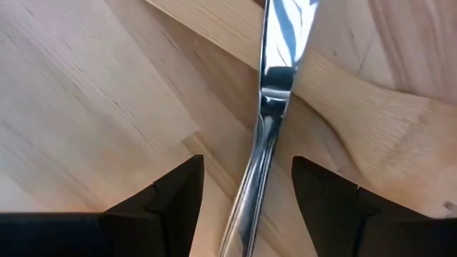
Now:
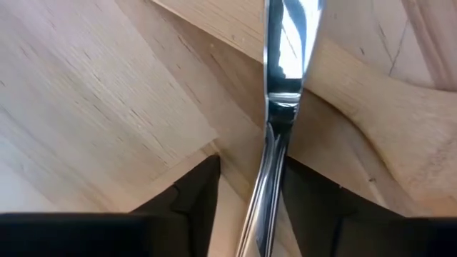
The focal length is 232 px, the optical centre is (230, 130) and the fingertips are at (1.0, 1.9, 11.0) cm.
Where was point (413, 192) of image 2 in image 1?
[374, 181]
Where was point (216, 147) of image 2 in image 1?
[198, 139]
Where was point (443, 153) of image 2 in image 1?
[399, 148]
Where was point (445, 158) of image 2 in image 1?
[401, 152]
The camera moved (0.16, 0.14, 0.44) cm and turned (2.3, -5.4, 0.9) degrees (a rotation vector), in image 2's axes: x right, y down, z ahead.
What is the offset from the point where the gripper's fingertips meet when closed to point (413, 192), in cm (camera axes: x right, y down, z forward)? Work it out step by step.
Same point in image 1: (374, 181)
Lens distortion: small
Corrected for the turn = (374, 181) rotated by (-2.3, 5.4, -0.9) degrees = (409, 192)
Parallax in x = 409 - 413 = -4 px, too small to triangulate
Depth ≈ 9.8 cm
Right of the camera ≈ 7.9 cm
Down from the camera ≈ 2.7 cm
From the fingertips = (right, down, depth) - fingertips = (7.9, 2.7, 9.8) - (1.0, 1.9, 11.0) = (6.9, 0.8, -1.2) cm
Between the fingers? no
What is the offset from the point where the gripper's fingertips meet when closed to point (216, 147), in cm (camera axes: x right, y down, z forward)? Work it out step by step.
Same point in image 1: (198, 139)
Lens distortion: small
Corrected for the turn = (198, 139) rotated by (-2.3, 5.4, -0.9) degrees = (220, 149)
Parallax in x = 220 - 216 = 4 px, too small to triangulate
Depth ≈ 9.1 cm
Right of the camera = (x - centre x) · depth / focal length = (216 - 230) · 9.1 / 232 = -0.5 cm
Down from the camera = (y - centre y) · depth / focal length = (147 - 130) · 9.1 / 232 = 0.7 cm
From the fingertips = (right, down, depth) - fingertips = (-0.5, 0.7, 9.1) - (1.0, 1.9, 11.0) = (-1.5, -1.2, -1.9) cm
Between the fingers? no
